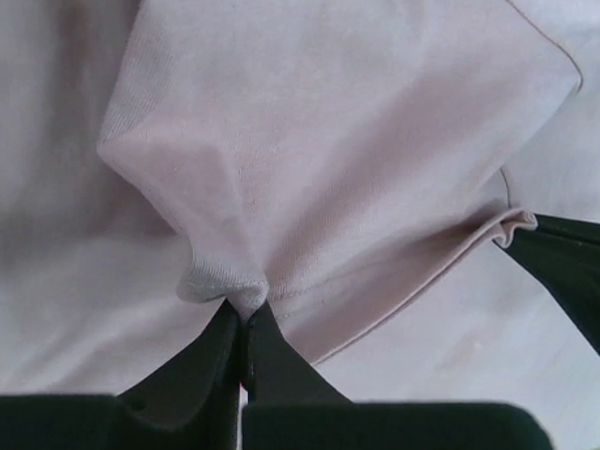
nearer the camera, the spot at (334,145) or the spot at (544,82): the spot at (334,145)
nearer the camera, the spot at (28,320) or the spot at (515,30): the spot at (28,320)
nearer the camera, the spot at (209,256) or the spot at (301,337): the spot at (209,256)
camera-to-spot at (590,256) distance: 182 mm
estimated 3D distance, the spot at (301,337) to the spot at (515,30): 151 mm
